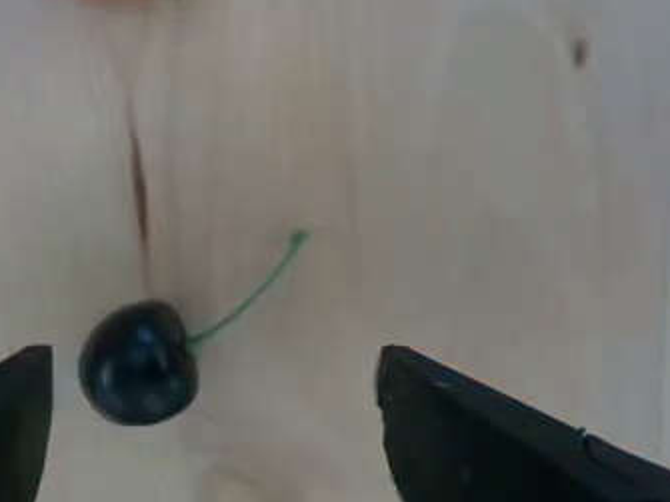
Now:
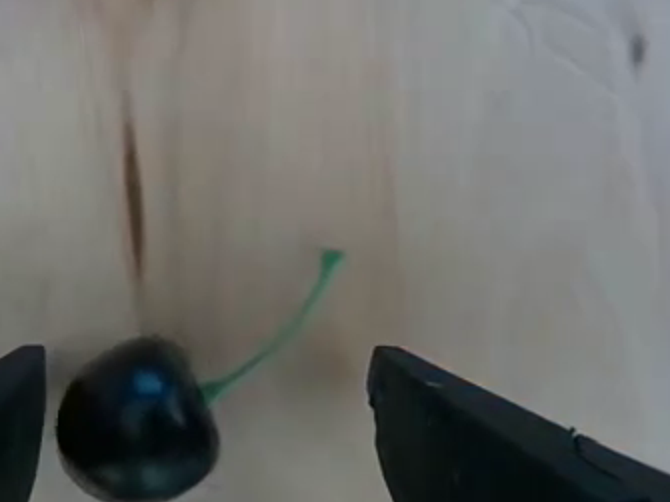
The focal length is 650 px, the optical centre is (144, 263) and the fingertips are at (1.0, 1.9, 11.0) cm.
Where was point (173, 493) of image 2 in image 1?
[165, 416]
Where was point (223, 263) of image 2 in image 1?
[213, 241]
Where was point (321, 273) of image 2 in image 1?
[291, 247]
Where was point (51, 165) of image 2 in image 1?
[75, 168]
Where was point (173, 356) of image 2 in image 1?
[165, 316]
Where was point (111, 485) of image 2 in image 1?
[118, 411]
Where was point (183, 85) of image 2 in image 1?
[176, 100]
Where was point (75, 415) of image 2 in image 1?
[90, 361]
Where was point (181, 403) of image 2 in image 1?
[166, 353]
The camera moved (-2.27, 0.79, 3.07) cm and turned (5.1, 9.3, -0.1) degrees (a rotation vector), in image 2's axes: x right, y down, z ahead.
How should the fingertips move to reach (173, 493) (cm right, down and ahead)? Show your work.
Same point in image 1: (165, 416)
Lens distortion: small
Without the rotation = (165, 416) rotated by (-5.1, -9.3, 0.1) degrees = (58, 480)
Disparity in x = 58 − 173 = -115 px
Pixels from centre = 58 − 144 = -86 px
Depth = (focal length × move right − pixels from centre × move ahead) / disparity = (650 × (-2.27) − (-86) × 3.07) / (-115) = (-1475.5 − (-264.02)) / (-115) = -1211.48 / (-115) = 10.5 cm
Right of the camera = (x − centre x) × depth / focal length = (173 − 144) × 10.5 / 650 = 0.5 cm
Down from the camera = (y − centre y) × depth / focal length = (493 − 263) × 10.5 / 650 = 3.7 cm
From the fingertips = (right, down, depth) − fingertips = (0.5, 3.7, 10.5) − (1.0, 1.9, 11.0) = (-0.5, 1.8, -0.5) cm
Between the fingers? maybe
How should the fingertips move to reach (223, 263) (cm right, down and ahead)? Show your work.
Same point in image 1: (213, 241)
Lens distortion: small
Without the rotation = (213, 241) rotated by (-5.1, -9.3, 0.1) degrees = (107, 299)
Disparity in x = 107 − 223 = -116 px
Pixels from centre = 107 − 144 = -37 px
Depth = (focal length × move right − pixels from centre × move ahead) / disparity = (650 × (-2.27) − (-37) × 3.07) / (-116) = (-1475.5 − (-113.59)) / (-116) = -1361.91 / (-116) = 11.7 cm
Right of the camera = (x − centre x) × depth / focal length = (223 − 144) × 11.7 / 650 = 1.4 cm
Down from the camera = (y − centre y) × depth / focal length = (263 − 263) × 11.7 / 650 = 0.0 cm
From the fingertips = (right, down, depth) − fingertips = (1.4, 0.0, 11.7) − (1.0, 1.9, 11.0) = (0.4, -1.9, 0.7) cm
Between the fingers? maybe
